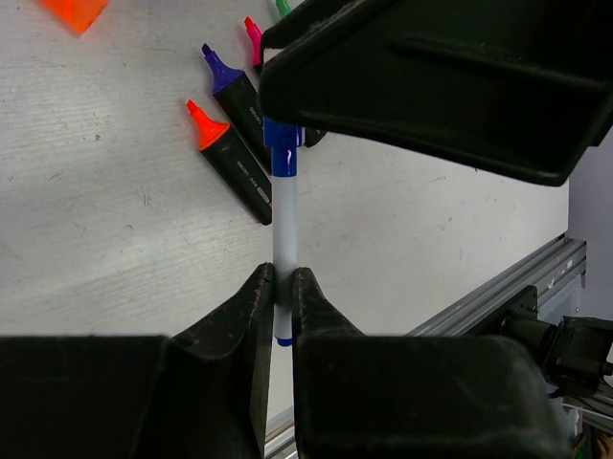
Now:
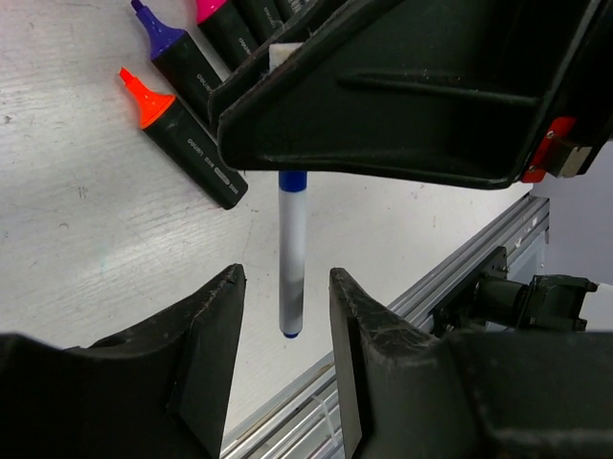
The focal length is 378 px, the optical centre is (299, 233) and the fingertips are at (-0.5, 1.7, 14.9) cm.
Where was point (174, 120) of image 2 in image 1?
[227, 144]
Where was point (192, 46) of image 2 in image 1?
[247, 84]
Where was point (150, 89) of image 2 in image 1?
[210, 118]
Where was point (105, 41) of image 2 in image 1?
[178, 78]
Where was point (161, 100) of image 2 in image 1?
[218, 127]
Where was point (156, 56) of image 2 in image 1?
[217, 91]
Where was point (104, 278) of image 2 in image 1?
[156, 275]
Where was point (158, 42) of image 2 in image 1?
[220, 80]
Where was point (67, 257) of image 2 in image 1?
[128, 254]
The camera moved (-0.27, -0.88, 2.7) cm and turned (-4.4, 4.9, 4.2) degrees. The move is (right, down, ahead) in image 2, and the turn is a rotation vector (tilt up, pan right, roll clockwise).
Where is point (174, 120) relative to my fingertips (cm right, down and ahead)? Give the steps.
Match in image 1: (227, 144)
Lens distortion: small
Corrected for the turn = (227, 144) rotated by (4.4, -4.9, -4.2) degrees = (183, 118)
Parallax in x = 183 − 174 = 9 px, too small to triangulate
Depth ≈ 20.9 cm
Right of the camera = (x − centre x) × depth / focal length = (174 − 299) × 20.9 / 378 = -6.9 cm
Down from the camera = (y − centre y) × depth / focal length = (120 − 233) × 20.9 / 378 = -6.2 cm
Offset = (right, down, depth) − fingertips = (-6.9, -6.2, 20.9) − (-0.5, 1.7, 14.9) = (-6.4, -7.9, 6.0) cm
Would closing now pinch that exact spot? no
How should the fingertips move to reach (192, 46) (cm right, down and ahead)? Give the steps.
Match in image 1: (247, 84)
Lens distortion: small
Corrected for the turn = (247, 84) rotated by (4.4, -4.9, -4.2) degrees = (199, 52)
Parallax in x = 199 − 192 = 7 px, too small to triangulate
Depth ≈ 21.1 cm
Right of the camera ≈ -6.1 cm
Down from the camera ≈ -10.6 cm
Offset = (right, down, depth) − fingertips = (-6.1, -10.6, 21.1) − (-0.5, 1.7, 14.9) = (-5.6, -12.3, 6.2) cm
Would closing now pinch that exact spot? no
